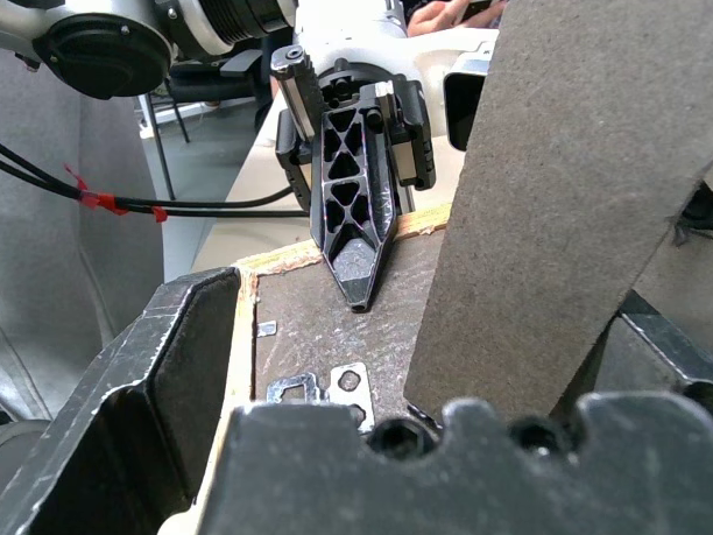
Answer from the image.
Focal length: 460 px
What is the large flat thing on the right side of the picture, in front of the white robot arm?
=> a brown fibreboard panel
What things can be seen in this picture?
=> robot arm, black grippers, brown boards, metal pieces, cables, chair, a person's hand
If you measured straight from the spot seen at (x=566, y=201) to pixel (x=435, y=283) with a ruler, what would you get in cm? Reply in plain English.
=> Somewhere around 2.8 cm.
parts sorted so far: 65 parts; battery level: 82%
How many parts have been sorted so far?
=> So far, 65 parts have been sorted.
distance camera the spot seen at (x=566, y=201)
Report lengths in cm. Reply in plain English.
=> I'd estimate 7.6 cm.
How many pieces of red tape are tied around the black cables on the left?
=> There are two pieces of red tape on the cables.
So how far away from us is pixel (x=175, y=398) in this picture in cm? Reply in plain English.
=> The depth is 6.4 cm.
